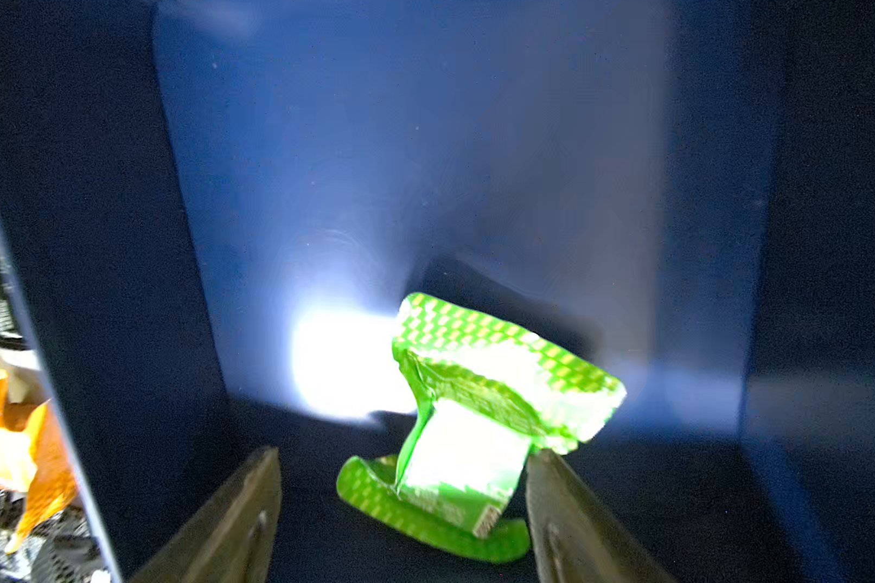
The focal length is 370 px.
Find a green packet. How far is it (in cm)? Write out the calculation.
Pixel: (511, 396)
Opposite edges: (431, 545), (522, 328)
Span in the image = sqrt((522 - 431)^2 + (545 - 328)^2) = 235 px
Actual span ≈ 7.9 cm
Distance = focal length * actual span / span in the image = 370 * 7.9 / 235 = 12.4 cm
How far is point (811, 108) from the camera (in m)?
0.089
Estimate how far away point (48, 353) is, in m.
0.092
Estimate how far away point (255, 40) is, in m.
0.123
